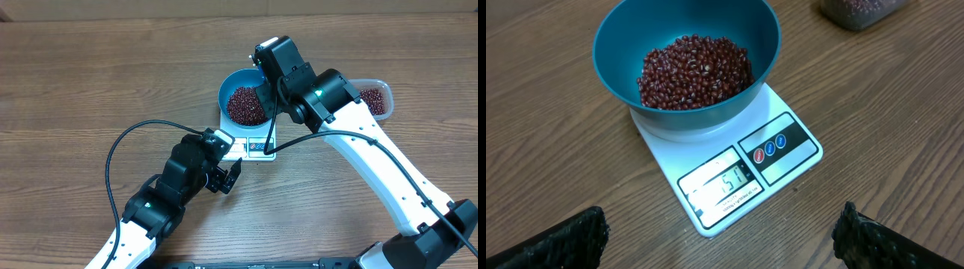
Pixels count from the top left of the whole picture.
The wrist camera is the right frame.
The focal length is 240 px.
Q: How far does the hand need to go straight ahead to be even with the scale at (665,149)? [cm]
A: 15.0 cm
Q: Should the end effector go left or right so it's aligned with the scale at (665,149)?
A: left
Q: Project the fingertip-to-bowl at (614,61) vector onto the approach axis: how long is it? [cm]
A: 17.2 cm
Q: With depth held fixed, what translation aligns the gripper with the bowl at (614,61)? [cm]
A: left 10.9 cm / up 3.4 cm
